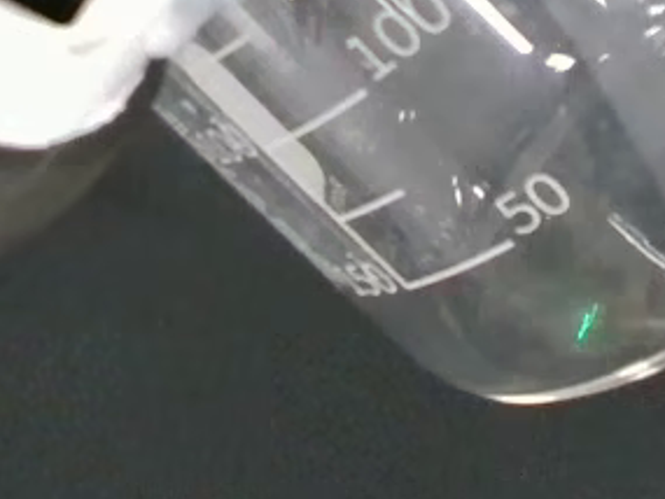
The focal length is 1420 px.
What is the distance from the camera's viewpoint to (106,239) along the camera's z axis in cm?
28.4

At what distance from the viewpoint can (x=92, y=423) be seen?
274mm

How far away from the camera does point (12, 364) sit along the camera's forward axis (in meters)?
0.274

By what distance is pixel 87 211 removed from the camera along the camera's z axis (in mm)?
285

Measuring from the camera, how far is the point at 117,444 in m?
0.274

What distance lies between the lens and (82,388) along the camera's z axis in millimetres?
275

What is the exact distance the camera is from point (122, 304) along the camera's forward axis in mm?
281

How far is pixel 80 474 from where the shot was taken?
27.1cm

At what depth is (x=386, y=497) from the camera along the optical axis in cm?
28.2
